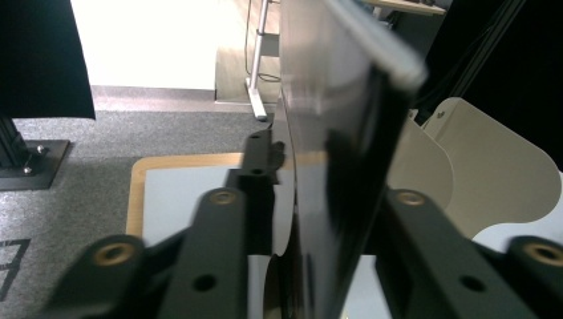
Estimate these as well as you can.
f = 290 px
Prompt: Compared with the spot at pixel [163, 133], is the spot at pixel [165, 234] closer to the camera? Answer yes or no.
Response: Yes.

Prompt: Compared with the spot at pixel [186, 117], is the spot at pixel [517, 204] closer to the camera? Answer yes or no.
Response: Yes.

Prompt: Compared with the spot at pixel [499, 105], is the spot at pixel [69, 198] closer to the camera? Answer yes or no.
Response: Yes.

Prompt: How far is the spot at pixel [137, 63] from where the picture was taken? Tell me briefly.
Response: 4.9 feet from the camera.

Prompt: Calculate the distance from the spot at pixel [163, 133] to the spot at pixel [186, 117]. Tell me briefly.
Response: That's roughly 0.6 feet.

